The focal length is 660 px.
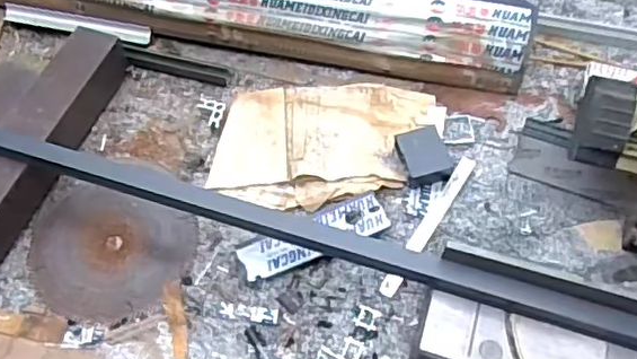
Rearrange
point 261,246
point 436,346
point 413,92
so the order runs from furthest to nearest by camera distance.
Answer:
point 413,92
point 261,246
point 436,346

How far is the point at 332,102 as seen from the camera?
1042 mm

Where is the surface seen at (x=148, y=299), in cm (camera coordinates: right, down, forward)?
(-23.6, 16.7, 90.2)

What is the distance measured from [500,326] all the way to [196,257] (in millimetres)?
410

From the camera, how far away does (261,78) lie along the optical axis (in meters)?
1.08

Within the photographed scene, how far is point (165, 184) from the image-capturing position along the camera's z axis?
90.4 cm

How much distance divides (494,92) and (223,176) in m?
0.44

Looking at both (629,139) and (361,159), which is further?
(361,159)

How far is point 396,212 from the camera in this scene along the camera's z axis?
94.2 centimetres

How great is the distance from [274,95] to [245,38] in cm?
10.8

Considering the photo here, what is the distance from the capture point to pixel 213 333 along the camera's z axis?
857mm

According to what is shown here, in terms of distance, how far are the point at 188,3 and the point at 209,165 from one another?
10.73 inches

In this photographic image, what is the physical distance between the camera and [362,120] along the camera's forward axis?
1012 millimetres

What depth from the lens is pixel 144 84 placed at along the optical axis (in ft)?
3.58

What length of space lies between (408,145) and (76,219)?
1.630 feet

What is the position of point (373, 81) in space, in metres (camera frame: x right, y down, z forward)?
(0.088, -0.157, 1.062)

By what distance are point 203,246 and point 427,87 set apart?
1.414ft

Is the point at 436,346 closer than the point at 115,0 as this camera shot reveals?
Yes

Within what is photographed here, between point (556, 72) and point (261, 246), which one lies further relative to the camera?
point (556, 72)

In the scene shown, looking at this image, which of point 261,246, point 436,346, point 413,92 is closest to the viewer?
point 436,346

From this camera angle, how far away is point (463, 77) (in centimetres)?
102.3

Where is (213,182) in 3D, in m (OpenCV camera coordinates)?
(-0.161, 0.004, 0.996)

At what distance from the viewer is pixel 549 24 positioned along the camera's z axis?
1136 millimetres
